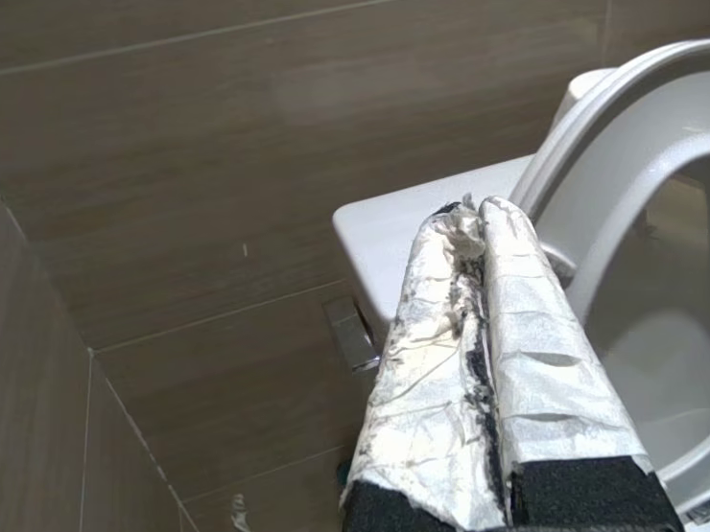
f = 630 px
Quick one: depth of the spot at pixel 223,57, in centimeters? 60.5
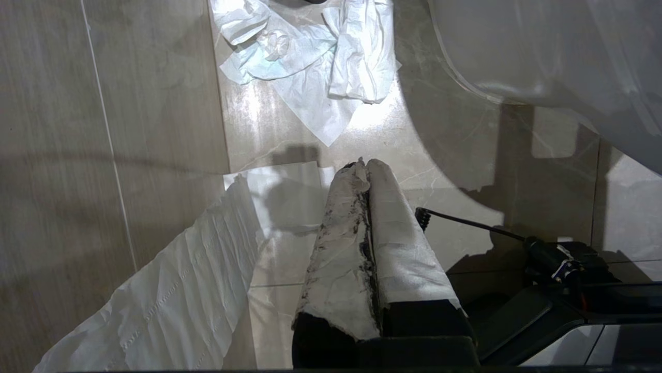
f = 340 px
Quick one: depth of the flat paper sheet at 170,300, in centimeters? 18.8
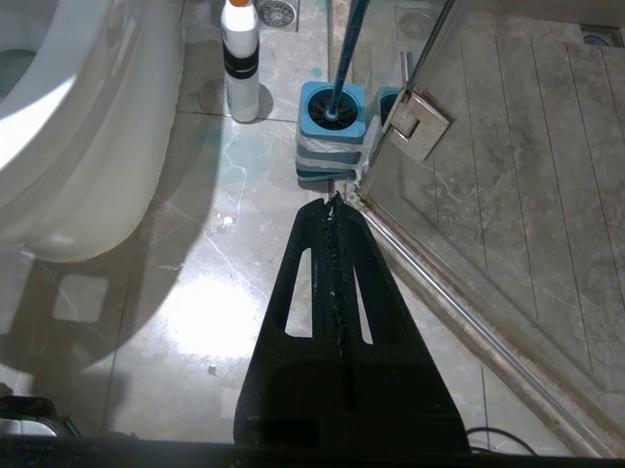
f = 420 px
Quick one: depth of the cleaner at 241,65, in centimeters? 65.5
